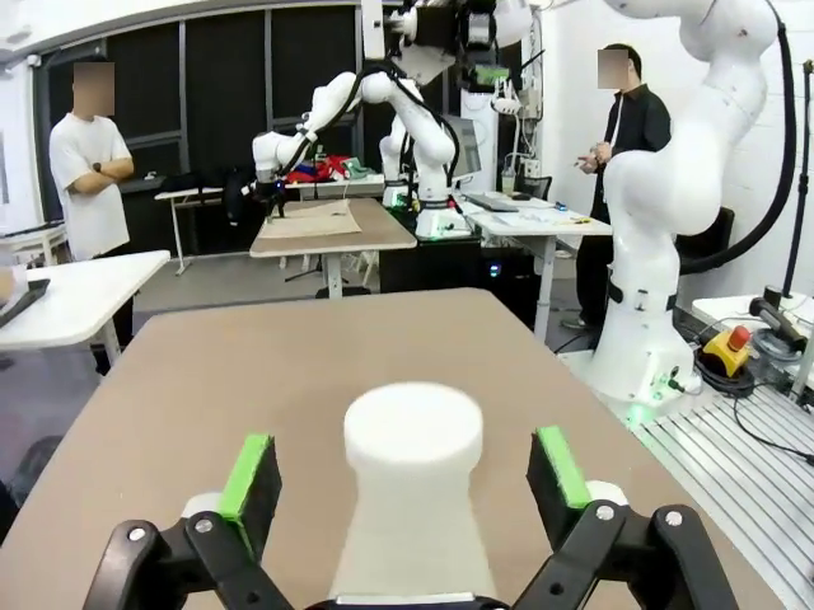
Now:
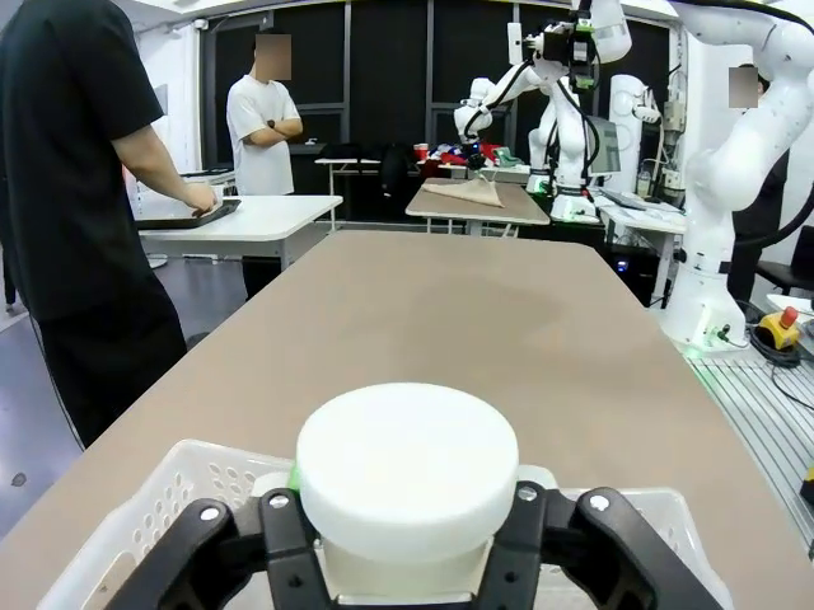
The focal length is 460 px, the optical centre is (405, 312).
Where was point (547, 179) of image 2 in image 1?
[405, 191]
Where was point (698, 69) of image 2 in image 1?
[553, 54]
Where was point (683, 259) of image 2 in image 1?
[618, 299]
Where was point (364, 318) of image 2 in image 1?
hidden
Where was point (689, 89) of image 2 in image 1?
[545, 75]
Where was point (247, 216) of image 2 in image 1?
[58, 299]
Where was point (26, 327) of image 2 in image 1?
out of view
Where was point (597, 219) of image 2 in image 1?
[468, 231]
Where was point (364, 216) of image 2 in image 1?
[213, 248]
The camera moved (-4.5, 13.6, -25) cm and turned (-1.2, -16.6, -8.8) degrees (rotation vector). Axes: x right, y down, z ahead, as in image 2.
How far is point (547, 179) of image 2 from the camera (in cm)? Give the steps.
In image 1: (405, 191)
Lens distortion: too large to triangulate
Depth by eye ≈ 247.6 cm
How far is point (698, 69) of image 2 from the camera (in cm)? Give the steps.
In image 1: (553, 54)
Lens distortion: too large to triangulate
Depth by eye ≈ 333.4 cm
